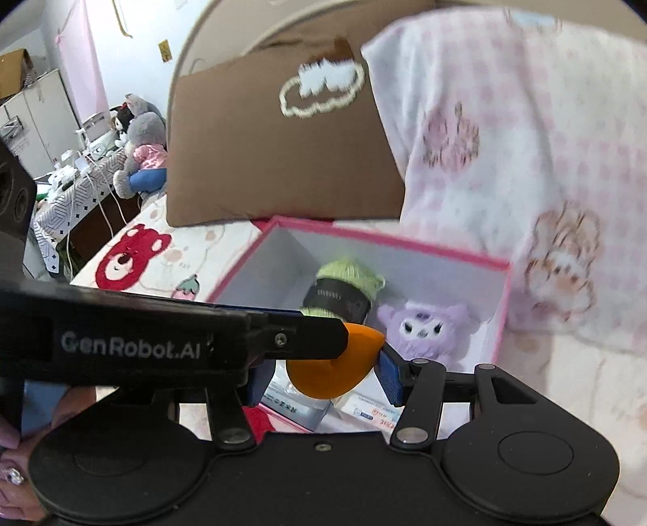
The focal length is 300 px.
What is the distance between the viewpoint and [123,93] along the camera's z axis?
1.04 meters

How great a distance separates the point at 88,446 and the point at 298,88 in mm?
491

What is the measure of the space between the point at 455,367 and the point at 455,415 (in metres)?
0.06

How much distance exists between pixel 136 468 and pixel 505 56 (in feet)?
1.27

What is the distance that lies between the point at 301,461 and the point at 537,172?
0.32m

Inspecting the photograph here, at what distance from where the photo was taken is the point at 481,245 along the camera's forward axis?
281 millimetres

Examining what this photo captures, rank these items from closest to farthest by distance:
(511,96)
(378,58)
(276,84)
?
1. (511,96)
2. (378,58)
3. (276,84)

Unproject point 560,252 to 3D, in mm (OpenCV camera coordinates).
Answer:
(246, -29, 239)

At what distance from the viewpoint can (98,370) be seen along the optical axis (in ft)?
0.17

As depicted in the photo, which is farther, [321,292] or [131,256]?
[131,256]

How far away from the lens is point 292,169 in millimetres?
463

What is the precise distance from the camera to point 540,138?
0.22m

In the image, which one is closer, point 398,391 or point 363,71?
point 398,391

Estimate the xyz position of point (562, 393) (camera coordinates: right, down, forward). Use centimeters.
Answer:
(26.1, 12.2, 23.2)

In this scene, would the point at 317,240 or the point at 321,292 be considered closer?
the point at 321,292

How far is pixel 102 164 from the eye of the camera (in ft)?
3.16

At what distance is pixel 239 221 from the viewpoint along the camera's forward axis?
0.60 meters

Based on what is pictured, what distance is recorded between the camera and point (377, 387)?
1.025 ft

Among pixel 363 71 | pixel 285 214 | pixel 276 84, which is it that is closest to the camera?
pixel 363 71

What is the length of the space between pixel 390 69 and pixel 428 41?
6.4 centimetres

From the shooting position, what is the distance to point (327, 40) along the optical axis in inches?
13.56

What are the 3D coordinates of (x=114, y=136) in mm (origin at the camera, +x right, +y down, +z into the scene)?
(-1021, -707, 1093)

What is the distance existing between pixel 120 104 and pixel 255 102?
1.29m
